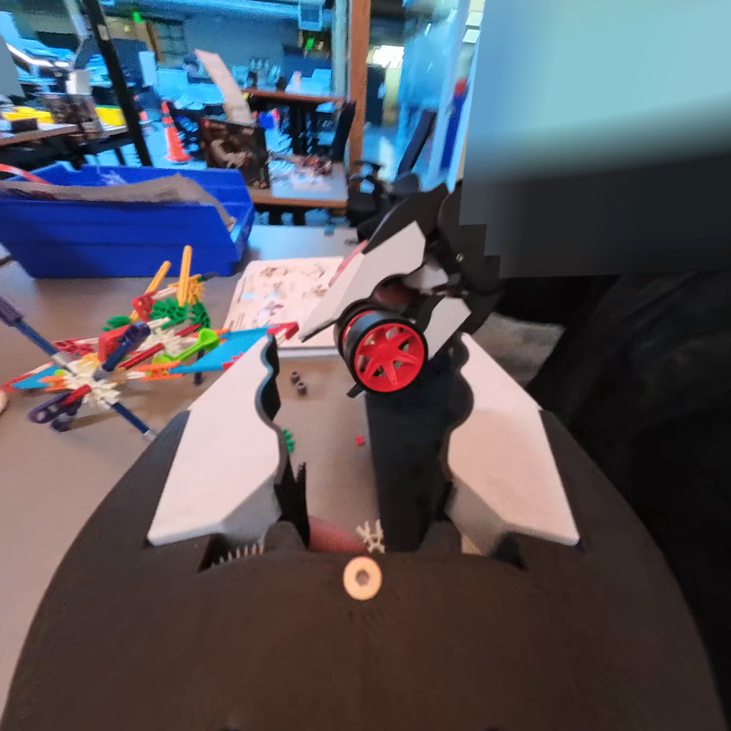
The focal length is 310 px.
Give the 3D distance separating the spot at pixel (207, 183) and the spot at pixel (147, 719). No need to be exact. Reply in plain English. It comes to 67 centimetres.
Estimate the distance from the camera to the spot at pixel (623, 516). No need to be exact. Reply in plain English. 6 centimetres.
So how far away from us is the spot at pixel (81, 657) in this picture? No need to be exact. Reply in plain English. Roughly 4 centimetres.
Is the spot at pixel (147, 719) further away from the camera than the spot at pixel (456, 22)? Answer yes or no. no
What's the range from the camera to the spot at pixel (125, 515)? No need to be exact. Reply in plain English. That's 6 centimetres.
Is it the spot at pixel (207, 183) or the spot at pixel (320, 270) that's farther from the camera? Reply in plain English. The spot at pixel (207, 183) is further away.
